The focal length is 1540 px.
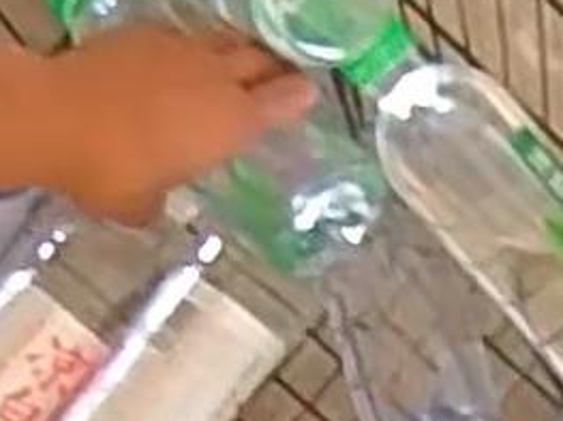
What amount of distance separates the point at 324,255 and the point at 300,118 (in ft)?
0.204

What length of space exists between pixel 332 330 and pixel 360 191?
0.097 m

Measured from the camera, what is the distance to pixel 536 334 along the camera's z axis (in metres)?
0.689

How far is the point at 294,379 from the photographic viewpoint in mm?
720

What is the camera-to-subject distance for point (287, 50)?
0.631 m

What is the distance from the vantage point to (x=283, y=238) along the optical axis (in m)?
0.661

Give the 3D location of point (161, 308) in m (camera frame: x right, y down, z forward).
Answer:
(-0.053, 0.044, 0.691)

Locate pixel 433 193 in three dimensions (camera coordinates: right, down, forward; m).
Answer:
(0.065, -0.007, 0.660)

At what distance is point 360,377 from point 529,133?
0.143m

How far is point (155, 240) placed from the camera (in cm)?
72.7

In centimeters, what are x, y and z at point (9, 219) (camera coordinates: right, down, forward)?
(-13.3, 0.5, 77.1)

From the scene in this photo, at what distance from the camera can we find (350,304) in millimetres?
714

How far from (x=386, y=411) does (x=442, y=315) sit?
0.168 feet

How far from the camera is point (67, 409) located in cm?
68.1

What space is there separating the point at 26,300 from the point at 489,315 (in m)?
0.210

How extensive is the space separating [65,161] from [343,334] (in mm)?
235

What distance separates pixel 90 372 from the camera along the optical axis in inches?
27.20

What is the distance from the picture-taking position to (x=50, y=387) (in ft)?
2.264
